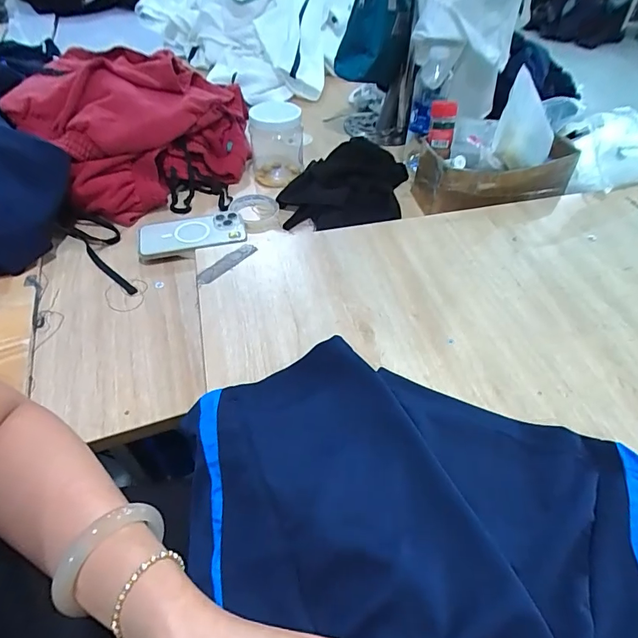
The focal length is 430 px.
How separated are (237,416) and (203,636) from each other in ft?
0.703

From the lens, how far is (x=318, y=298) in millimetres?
547

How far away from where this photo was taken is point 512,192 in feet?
2.281

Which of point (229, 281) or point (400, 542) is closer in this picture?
point (400, 542)

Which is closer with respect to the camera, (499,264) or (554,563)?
(554,563)

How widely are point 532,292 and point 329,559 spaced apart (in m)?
0.416

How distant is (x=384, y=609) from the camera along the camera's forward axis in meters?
0.310

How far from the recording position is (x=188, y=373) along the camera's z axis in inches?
20.34

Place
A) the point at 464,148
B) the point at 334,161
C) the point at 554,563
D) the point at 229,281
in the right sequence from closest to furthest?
the point at 554,563, the point at 229,281, the point at 464,148, the point at 334,161

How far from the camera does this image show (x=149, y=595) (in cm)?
23.0

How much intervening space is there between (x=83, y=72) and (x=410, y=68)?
0.607 metres

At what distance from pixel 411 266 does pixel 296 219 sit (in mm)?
239

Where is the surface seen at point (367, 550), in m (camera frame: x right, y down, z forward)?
(0.037, 0.180, 0.334)

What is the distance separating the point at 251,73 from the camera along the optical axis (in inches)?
41.08

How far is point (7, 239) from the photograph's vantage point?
600mm

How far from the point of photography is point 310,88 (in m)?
1.030

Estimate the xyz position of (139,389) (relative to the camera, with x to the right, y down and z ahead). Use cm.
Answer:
(-21.3, 8.3, 51.1)

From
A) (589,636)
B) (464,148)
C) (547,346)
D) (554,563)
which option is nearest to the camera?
(589,636)

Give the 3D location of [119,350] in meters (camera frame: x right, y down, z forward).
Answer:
(-0.254, 0.040, 0.548)

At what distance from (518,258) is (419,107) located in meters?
0.340

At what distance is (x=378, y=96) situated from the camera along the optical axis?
101.0 centimetres

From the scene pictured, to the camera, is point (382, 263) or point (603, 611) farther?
point (382, 263)

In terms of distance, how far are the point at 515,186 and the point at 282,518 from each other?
2.013 feet
